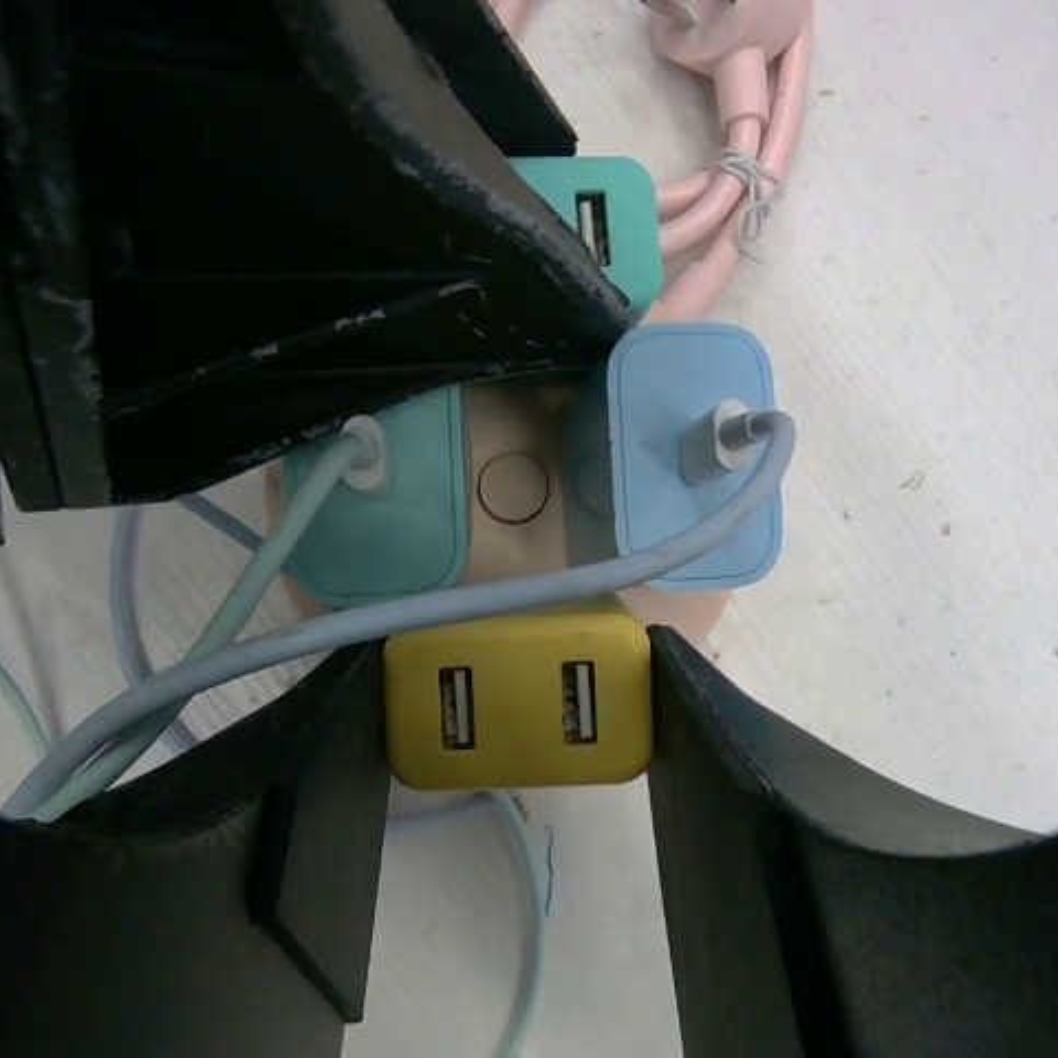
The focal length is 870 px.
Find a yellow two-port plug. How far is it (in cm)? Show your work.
Location: (521, 699)
Edge pixels: (387, 701), (649, 690)
Apparent span = √((649 − 387)² + (701 − 690)²) = 262 px
Physical span ≈ 3.9 cm
Distance from the camera = focal length × physical span ÷ apparent span = 870 × 3.9 ÷ 262 = 13.0 cm
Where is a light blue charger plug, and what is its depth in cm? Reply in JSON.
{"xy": [668, 373], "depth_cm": 13.5}
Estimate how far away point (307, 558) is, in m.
0.135
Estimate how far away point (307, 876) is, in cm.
8.8
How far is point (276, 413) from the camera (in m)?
0.112
